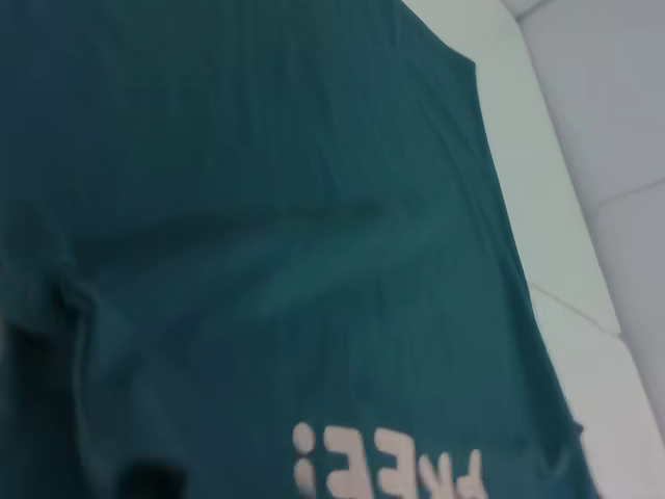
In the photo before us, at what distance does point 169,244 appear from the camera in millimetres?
271

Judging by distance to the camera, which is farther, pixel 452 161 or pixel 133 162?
pixel 452 161

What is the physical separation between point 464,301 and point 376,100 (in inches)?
6.88

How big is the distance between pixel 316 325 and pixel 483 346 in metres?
0.200

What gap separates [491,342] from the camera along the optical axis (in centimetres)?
49.7

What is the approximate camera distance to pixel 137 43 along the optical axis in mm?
312

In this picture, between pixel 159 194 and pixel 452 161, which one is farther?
pixel 452 161

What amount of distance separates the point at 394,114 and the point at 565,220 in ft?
1.358

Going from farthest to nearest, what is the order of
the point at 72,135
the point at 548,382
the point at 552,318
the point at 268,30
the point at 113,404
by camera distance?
1. the point at 552,318
2. the point at 548,382
3. the point at 268,30
4. the point at 72,135
5. the point at 113,404

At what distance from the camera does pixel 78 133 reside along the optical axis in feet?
0.856

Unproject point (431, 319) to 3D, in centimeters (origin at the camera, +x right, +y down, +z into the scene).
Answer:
(7.3, 4.5, 43.6)

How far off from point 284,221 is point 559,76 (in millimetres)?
837

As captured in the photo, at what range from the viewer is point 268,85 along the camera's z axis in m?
0.391

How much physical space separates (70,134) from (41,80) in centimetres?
2.4

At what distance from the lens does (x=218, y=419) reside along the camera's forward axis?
257 millimetres

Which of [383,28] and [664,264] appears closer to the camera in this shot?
[383,28]

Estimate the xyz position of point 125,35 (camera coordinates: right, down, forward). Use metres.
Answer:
(-0.096, -0.104, 0.306)

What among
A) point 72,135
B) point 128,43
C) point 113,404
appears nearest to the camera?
point 113,404

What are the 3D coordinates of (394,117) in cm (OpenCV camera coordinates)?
(5.6, -11.2, 52.1)

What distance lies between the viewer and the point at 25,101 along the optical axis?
9.72 inches

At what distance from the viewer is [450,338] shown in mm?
446

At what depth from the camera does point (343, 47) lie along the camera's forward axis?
0.496 metres

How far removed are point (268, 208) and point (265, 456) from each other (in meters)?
0.131
